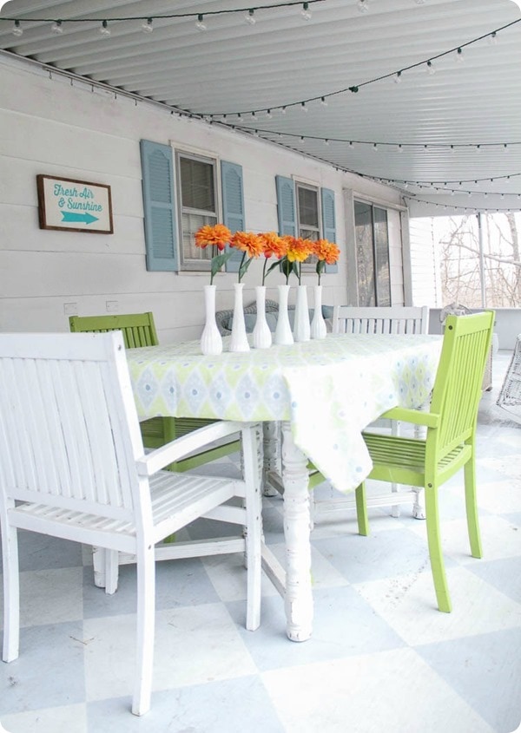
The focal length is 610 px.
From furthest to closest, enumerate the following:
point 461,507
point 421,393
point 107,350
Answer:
1. point 461,507
2. point 421,393
3. point 107,350

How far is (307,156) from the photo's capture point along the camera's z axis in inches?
268

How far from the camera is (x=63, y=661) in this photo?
173 centimetres

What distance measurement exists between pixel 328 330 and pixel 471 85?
2457 mm

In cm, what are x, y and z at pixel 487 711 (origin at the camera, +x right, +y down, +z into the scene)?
(54, 82, 144)

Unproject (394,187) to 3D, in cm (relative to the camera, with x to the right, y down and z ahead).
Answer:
(208, -278, 945)

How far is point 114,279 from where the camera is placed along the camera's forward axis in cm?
440

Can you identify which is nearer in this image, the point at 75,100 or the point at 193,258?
the point at 75,100

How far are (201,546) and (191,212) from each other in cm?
364

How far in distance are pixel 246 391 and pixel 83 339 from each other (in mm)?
505

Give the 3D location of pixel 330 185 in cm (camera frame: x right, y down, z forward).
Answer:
(86, -222, 745)

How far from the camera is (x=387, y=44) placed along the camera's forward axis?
142 inches

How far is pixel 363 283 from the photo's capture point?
852 centimetres

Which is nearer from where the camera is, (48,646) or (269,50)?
(48,646)

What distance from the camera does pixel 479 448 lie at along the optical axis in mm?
3816

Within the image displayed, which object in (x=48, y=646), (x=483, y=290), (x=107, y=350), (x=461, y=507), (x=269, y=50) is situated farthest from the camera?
(x=483, y=290)

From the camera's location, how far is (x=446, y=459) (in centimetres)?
209

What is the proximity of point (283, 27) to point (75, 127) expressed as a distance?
1592 mm

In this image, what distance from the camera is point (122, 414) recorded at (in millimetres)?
1450

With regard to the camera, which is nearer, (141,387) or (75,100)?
(141,387)

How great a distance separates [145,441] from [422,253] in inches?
358

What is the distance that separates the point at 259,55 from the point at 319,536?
2905 mm

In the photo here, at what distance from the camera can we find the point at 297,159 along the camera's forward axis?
6.71 meters
